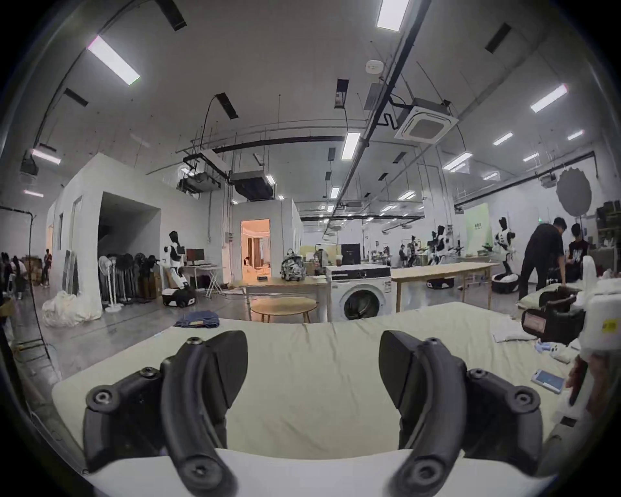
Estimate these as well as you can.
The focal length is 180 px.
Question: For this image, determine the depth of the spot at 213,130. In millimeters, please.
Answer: Approx. 4941 mm

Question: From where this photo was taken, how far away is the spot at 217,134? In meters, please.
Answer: Approx. 5.058 m

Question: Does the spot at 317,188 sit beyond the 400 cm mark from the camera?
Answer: Yes

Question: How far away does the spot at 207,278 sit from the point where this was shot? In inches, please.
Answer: Approx. 201.5 in

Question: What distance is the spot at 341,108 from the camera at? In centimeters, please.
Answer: Approx. 451.4 cm

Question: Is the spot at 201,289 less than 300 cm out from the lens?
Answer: No

